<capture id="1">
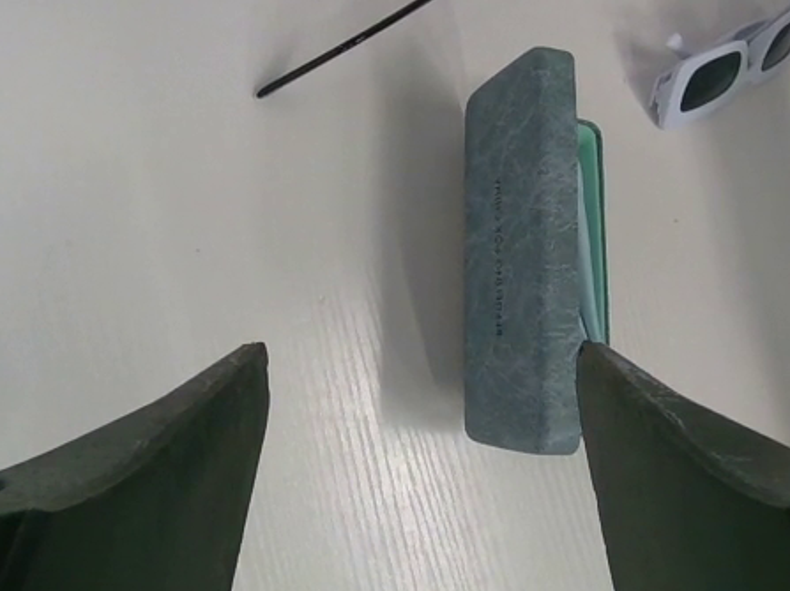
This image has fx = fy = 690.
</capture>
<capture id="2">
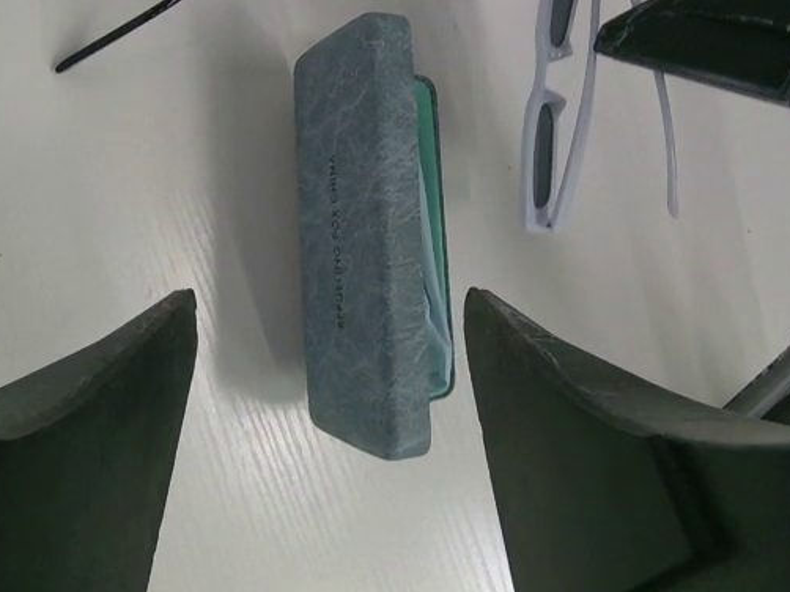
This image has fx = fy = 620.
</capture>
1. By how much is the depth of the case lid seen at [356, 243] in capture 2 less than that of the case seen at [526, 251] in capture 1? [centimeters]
4.3 centimetres
